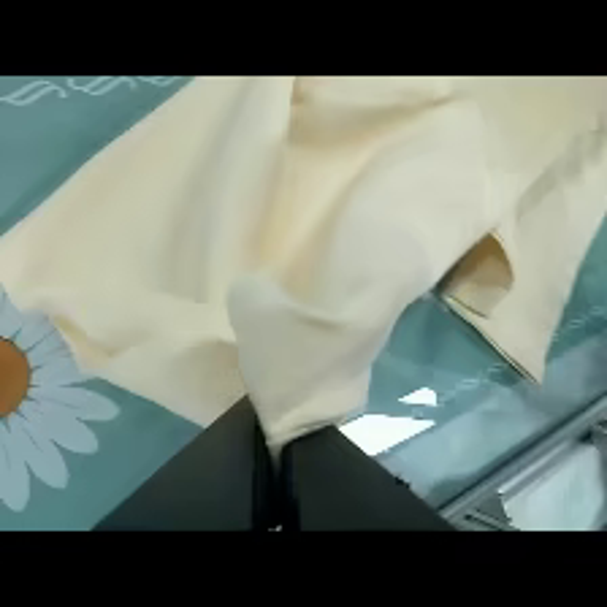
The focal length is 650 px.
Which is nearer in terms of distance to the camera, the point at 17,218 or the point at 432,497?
the point at 17,218

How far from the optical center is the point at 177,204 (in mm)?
303

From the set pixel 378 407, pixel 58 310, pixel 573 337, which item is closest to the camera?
pixel 58 310

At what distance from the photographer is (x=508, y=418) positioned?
1.622 ft

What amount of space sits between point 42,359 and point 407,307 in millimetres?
235

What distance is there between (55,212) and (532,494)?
412mm

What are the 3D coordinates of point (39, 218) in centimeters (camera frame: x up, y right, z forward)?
(4.2, -10.5, 28.2)

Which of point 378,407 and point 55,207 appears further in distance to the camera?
point 378,407

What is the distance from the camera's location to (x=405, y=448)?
43.3 centimetres

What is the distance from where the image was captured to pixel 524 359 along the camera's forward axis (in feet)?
1.61

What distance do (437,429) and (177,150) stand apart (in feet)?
0.87

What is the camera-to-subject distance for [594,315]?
55.5 cm

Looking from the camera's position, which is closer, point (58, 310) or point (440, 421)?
point (58, 310)

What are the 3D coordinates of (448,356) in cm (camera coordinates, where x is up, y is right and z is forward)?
(-3.0, 11.5, 45.3)

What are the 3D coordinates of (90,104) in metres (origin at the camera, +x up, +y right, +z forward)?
(0.098, -0.089, 0.303)

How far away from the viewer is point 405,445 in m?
0.43

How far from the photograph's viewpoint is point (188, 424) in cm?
33.8

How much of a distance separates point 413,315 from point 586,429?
0.22 metres

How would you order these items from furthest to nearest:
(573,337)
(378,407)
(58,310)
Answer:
(573,337), (378,407), (58,310)

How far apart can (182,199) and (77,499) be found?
14.9 cm

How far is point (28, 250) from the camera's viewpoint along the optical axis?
0.916 ft

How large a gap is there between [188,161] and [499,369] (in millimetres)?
296

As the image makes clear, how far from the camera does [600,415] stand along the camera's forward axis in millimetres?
549
